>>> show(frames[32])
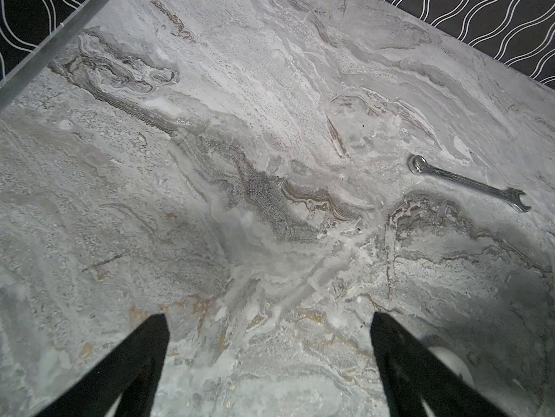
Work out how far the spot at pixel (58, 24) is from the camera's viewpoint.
0.260 m
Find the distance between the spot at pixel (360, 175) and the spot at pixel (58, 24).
0.395 m
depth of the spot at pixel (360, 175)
0.261 m
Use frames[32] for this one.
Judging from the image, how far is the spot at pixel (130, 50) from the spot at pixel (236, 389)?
0.311 m
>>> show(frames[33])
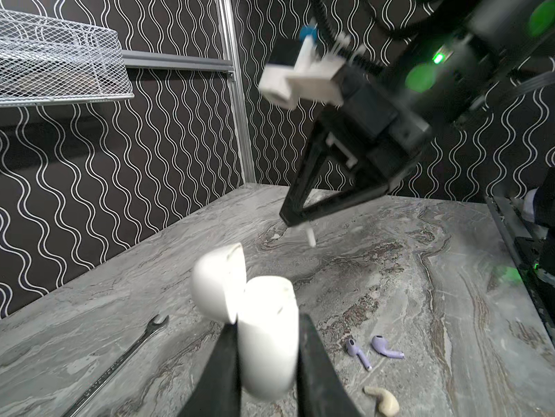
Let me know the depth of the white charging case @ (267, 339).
0.072 m
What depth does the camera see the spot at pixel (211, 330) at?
0.327 m
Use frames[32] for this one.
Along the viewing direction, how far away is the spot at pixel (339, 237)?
0.233 m
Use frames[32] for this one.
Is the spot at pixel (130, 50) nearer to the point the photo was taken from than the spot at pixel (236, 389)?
no
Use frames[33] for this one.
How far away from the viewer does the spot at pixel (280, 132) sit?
0.816 m
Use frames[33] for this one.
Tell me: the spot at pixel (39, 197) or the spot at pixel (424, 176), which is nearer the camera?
the spot at pixel (39, 197)
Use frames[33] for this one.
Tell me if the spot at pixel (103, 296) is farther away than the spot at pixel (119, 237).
no
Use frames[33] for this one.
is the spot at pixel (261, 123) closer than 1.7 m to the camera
yes
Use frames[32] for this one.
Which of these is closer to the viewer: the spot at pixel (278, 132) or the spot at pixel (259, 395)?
the spot at pixel (259, 395)
